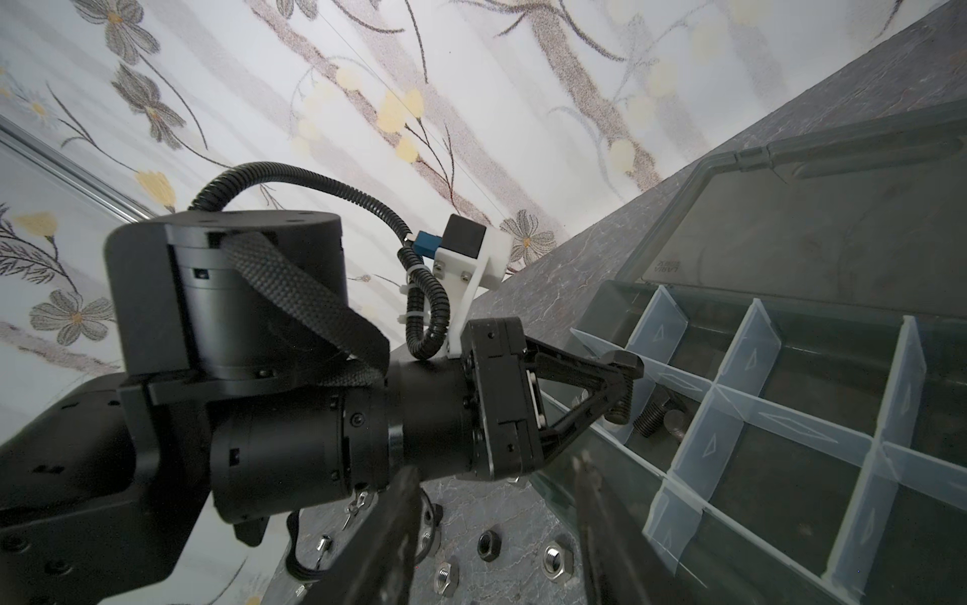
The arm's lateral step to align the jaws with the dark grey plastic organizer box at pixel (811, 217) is 0.272 metres to the right.
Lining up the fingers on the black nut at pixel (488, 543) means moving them 0.005 metres to the left and 0.270 metres down.
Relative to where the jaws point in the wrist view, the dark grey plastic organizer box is 0.008 metres up.
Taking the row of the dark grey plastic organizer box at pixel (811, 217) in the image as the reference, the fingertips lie below it.
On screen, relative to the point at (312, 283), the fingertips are lower.
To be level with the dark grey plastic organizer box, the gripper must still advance 0.222 metres.
